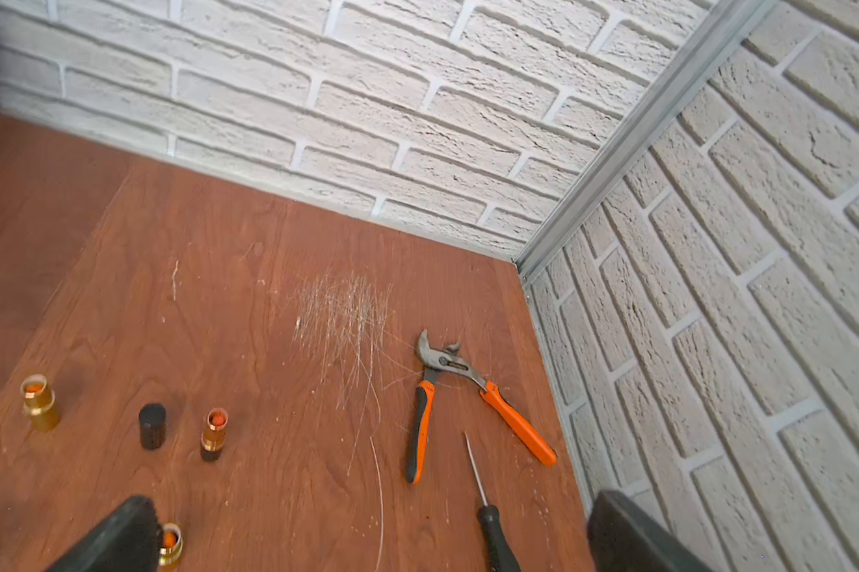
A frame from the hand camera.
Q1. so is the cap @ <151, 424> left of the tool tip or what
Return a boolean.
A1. true

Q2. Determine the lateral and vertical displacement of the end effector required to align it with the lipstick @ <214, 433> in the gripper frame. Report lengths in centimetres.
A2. 14.0 left, 18.3 down

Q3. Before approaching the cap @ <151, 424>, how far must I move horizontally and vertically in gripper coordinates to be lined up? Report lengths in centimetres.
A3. 18.8 left, 17.0 down

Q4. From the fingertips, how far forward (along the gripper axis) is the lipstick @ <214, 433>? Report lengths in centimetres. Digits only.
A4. 20.4

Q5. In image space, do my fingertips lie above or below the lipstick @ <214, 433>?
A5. below

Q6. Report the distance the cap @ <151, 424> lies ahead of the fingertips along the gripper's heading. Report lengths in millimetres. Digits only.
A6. 200

